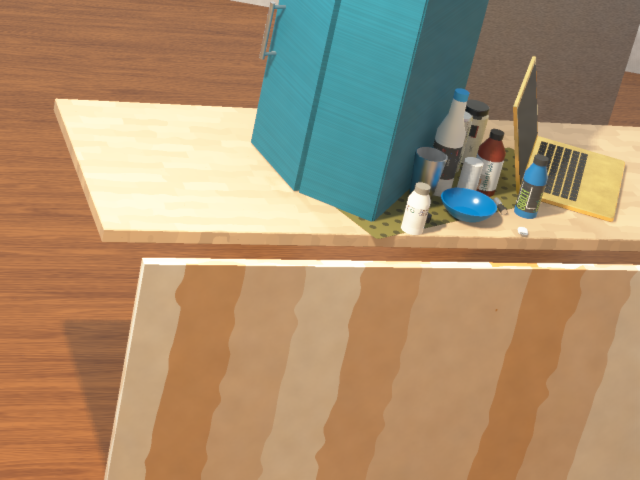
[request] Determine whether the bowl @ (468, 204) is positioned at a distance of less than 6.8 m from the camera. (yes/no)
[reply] yes
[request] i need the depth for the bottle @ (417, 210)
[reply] about 3.26 m
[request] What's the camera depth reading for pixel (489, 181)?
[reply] about 3.48 m
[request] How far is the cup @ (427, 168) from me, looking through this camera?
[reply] about 3.37 m
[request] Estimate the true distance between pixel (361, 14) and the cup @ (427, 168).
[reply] about 0.39 m
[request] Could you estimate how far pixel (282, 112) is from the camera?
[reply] about 3.36 m
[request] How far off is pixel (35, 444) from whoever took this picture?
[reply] about 3.94 m
